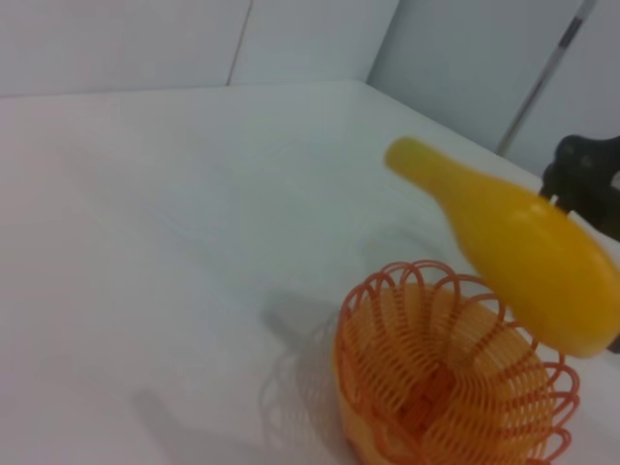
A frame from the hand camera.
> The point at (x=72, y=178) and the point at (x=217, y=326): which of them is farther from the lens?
the point at (x=72, y=178)
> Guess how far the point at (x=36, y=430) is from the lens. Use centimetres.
24.0 cm
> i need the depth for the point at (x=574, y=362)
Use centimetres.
44.4 cm
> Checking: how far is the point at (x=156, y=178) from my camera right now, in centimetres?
44.7 cm
